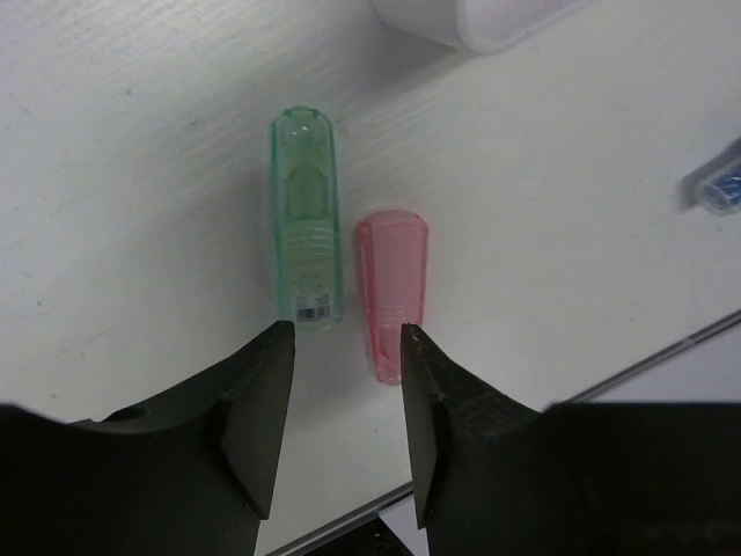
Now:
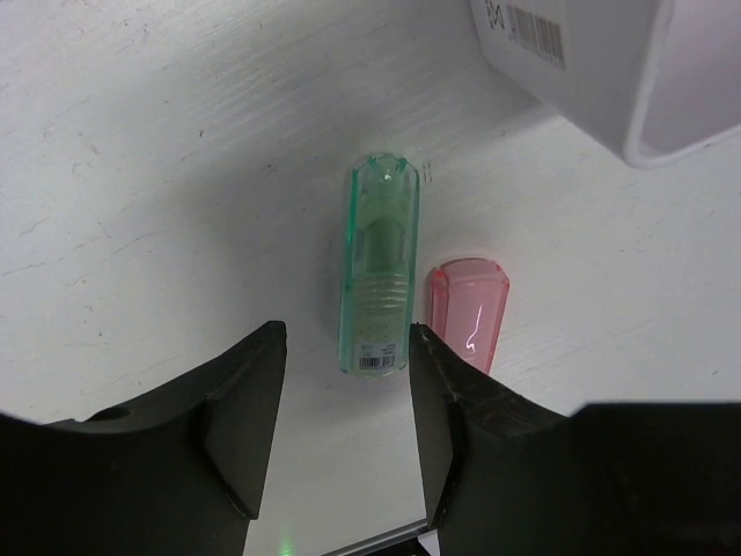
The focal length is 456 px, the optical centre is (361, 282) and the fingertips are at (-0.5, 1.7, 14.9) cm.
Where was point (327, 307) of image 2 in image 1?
[261, 262]
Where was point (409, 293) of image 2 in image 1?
[335, 241]
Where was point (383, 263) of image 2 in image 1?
[308, 211]
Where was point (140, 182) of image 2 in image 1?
[73, 142]
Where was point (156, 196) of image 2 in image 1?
[89, 155]
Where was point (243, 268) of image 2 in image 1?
[178, 226]
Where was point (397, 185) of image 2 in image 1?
[313, 135]
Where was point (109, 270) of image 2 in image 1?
[46, 234]
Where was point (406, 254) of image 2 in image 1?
[329, 203]
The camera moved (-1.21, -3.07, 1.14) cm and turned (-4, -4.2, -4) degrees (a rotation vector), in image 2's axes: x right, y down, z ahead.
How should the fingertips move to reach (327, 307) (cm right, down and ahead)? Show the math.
In image 1: (261, 262)
Lens distortion: small
With the camera's turn undone = (261, 262) rotated by (4, 4.2, 4) degrees = (298, 225)
Shift in y = 225 - 307 = -82 px
Pixels from centre = 225 - 282 = -57 px
Depth = (focal length · move down - pixels from centre · move ahead) / shift = (456 · (-3.07) - (-57) · 1.14) / (-82) = (-1399.92 - (-64.98)) / (-82) = -1334.94 / (-82) = 16.3 cm
Right of the camera = (x - centre x) · depth / focal length = (327 - 361) · 16.3 / 456 = -1.2 cm
Down from the camera = (y - centre y) · depth / focal length = (307 - 282) · 16.3 / 456 = 0.9 cm
Offset = (right, down, depth) - fingertips = (-1.2, 0.9, 16.3) - (-0.5, 1.7, 14.9) = (-0.7, -0.8, 1.4) cm
Between the fingers? maybe
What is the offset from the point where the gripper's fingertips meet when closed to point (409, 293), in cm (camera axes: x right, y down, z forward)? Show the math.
In image 1: (335, 241)
Lens distortion: small
With the camera's turn undone = (335, 241) rotated by (4, 4.2, 4) degrees = (372, 208)
Shift in y = 208 - 293 = -85 px
Pixels from centre = 208 - 282 = -74 px
Depth = (focal length · move down - pixels from centre · move ahead) / shift = (456 · (-3.07) - (-74) · 1.14) / (-85) = (-1399.92 - (-84.36)) / (-85) = -1315.56 / (-85) = 15.5 cm
Right of the camera = (x - centre x) · depth / focal length = (409 - 361) · 15.5 / 456 = 1.6 cm
Down from the camera = (y - centre y) · depth / focal length = (293 - 282) · 15.5 / 456 = 0.4 cm
Offset = (right, down, depth) - fingertips = (1.6, 0.4, 15.5) - (-0.5, 1.7, 14.9) = (2.1, -1.3, 0.6) cm
Between the fingers? maybe
